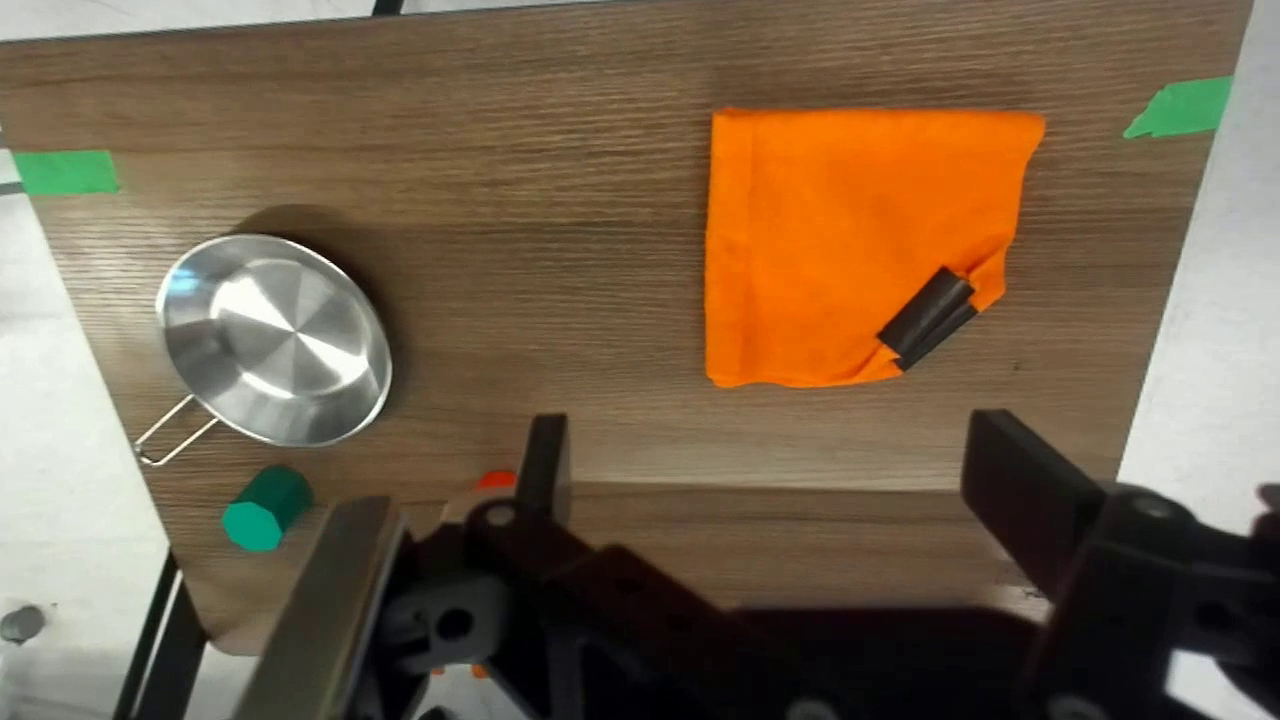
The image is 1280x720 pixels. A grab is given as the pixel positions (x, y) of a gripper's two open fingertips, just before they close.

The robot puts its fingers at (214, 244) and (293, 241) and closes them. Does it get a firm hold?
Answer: No

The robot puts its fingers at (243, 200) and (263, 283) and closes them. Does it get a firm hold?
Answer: Yes

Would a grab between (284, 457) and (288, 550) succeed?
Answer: Yes

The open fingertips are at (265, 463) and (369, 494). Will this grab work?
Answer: No

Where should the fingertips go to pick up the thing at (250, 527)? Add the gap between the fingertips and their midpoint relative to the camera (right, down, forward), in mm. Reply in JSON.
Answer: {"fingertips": [[237, 474], [311, 528]], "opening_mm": 61, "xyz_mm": [-256, 96, 509]}

